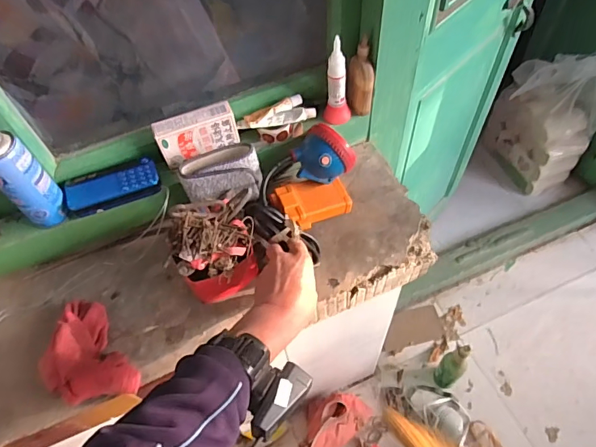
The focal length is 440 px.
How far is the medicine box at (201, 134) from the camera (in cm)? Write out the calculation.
Edges: (157, 146), (235, 120)
Actual span parallel to the image plane ≈ 11.3 cm
Span in the image = √((235 - 157)² + (146 - 120)²) = 82 px
Distance from the camera = focal length · actual span / span in the image = 440 · 11.3 / 82 = 60.6 cm
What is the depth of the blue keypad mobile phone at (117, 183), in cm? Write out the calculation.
Edges: (65, 203), (158, 172)
Actual span parallel to the image plane ≈ 13.2 cm
Span in the image = √((158 - 65)² + (203 - 172)²) = 98 px
Distance from the camera = focal length · actual span / span in the image = 440 · 13.2 / 98 = 59.3 cm
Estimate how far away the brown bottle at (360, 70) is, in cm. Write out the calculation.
Edges: (364, 34), (361, 116)
Actual span parallel to the image plane ≈ 11.4 cm
Span in the image = √((364 - 361)² + (116 - 34)²) = 82 px
Distance from the camera = focal length · actual span / span in the image = 440 · 11.4 / 82 = 61.2 cm
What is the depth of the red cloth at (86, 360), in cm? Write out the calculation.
Edges: (79, 300), (79, 404)
Actual span parallel to the image plane ≈ 12.6 cm
Span in the image = 404 - 300 = 104 px
Distance from the camera = focal length · actual span / span in the image = 440 · 12.6 / 104 = 53.3 cm
